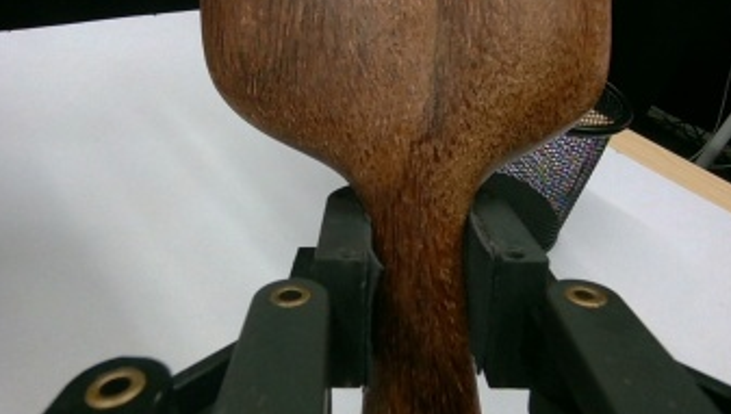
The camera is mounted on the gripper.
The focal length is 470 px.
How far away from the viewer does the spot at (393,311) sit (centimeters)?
8.5 cm
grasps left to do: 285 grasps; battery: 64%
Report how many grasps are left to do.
There are 285 grasps left to do.
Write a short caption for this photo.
Robot gripper holding a wooden utensil
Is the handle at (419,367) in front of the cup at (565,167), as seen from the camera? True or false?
True
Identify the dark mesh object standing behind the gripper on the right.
It is a black mesh holder, like a pen cup.
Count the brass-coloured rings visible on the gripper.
Three rings
